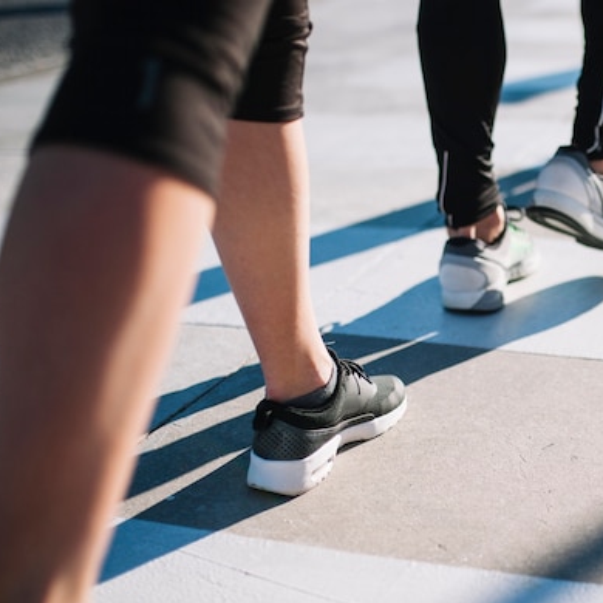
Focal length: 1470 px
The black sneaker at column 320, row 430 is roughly 11.1 cm across.
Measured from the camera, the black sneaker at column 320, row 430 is 182.9 cm away.
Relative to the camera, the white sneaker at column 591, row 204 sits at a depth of 232.8 cm.
